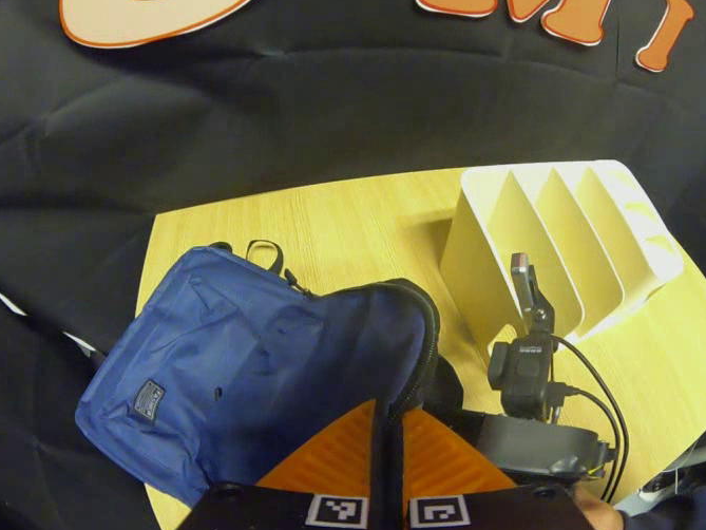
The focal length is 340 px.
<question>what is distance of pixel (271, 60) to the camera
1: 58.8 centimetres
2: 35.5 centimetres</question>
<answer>2</answer>
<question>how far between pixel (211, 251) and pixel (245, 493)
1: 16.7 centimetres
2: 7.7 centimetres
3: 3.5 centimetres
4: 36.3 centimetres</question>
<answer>4</answer>
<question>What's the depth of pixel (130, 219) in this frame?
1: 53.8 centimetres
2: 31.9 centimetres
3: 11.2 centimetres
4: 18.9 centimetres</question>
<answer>1</answer>
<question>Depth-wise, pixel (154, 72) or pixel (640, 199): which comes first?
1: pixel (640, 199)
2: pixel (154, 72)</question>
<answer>2</answer>
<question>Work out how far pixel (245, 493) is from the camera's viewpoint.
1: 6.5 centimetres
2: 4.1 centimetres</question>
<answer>1</answer>
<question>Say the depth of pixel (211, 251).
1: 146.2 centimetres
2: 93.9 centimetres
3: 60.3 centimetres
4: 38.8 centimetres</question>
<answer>4</answer>
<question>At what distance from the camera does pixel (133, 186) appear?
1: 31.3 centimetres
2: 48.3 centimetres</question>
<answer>2</answer>
